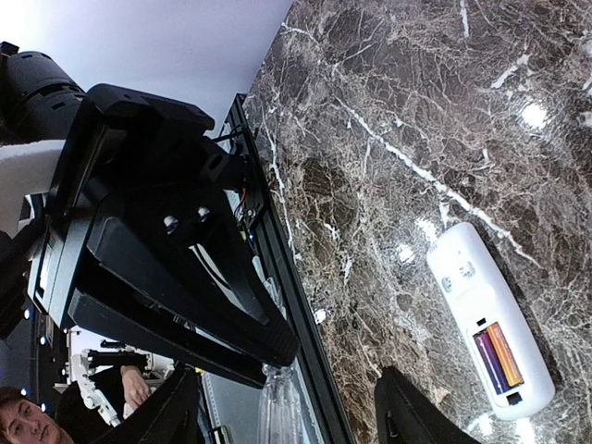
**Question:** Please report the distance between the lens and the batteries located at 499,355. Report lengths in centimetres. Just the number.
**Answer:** 15.6

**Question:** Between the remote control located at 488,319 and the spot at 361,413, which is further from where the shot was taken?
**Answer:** spot at 361,413

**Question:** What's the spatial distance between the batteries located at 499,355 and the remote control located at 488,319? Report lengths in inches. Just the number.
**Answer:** 1.0

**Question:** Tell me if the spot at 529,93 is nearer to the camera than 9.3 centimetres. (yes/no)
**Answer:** no

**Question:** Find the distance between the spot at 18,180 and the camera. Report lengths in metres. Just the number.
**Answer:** 0.072

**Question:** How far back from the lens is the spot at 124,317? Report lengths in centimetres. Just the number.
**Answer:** 9.4

